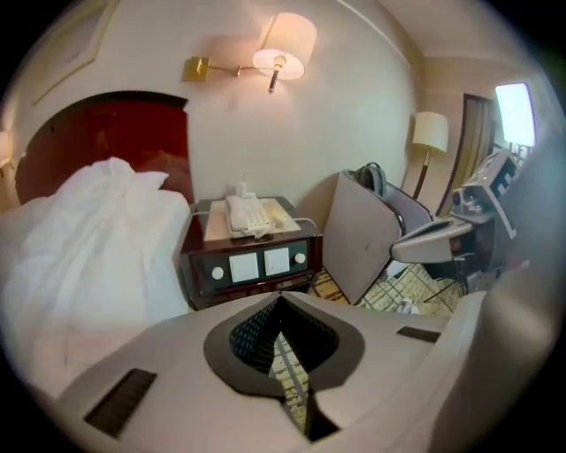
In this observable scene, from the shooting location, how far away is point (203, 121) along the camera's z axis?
0.51 meters

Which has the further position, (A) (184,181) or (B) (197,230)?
(A) (184,181)

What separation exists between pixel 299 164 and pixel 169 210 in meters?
0.75

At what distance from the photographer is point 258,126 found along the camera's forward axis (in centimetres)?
62.2

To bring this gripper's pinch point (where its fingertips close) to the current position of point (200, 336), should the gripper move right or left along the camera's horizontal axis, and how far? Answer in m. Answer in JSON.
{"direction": "left", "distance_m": 0.044}

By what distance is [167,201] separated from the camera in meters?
0.47

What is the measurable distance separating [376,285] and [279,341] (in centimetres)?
85.8

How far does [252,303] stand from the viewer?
0.270 feet

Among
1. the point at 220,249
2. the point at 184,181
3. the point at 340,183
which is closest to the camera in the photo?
the point at 220,249

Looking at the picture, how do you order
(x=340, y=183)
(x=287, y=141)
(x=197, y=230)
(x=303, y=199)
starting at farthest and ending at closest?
(x=303, y=199)
(x=340, y=183)
(x=287, y=141)
(x=197, y=230)

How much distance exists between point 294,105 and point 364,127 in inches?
25.03

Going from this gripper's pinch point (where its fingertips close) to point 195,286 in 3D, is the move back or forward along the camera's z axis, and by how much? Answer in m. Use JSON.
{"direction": "forward", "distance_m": 0.258}

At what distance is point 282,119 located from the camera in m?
0.64

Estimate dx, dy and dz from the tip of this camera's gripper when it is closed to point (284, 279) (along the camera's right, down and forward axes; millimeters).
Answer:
(10, 159, 376)

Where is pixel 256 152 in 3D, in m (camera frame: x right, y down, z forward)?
(-0.126, -0.393, 0.692)

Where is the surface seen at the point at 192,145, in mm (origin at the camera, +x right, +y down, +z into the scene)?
(-439, -391, 551)

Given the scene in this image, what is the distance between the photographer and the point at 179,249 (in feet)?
1.35

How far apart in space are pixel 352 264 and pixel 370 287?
168 mm

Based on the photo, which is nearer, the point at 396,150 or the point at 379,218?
the point at 379,218

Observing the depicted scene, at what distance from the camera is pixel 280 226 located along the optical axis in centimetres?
52.2

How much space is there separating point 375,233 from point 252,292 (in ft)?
2.07

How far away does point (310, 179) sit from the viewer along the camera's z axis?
0.90 metres

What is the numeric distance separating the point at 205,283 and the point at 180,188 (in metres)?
0.53

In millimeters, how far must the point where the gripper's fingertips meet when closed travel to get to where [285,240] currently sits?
360

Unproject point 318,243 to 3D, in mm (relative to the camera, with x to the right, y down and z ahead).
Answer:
(156, 82, 519)

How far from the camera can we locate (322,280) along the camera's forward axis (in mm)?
931

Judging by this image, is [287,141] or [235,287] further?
[287,141]
